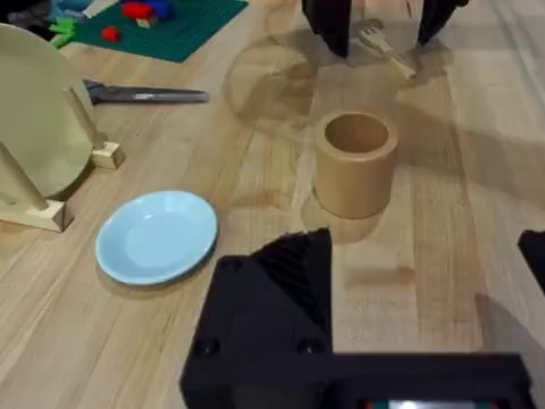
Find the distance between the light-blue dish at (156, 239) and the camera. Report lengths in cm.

28.4

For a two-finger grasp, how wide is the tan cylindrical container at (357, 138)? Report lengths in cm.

5.3

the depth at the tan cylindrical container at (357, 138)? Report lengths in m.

0.306

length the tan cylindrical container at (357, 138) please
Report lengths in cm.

7.6

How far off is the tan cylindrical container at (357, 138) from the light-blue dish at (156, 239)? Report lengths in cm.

15.9

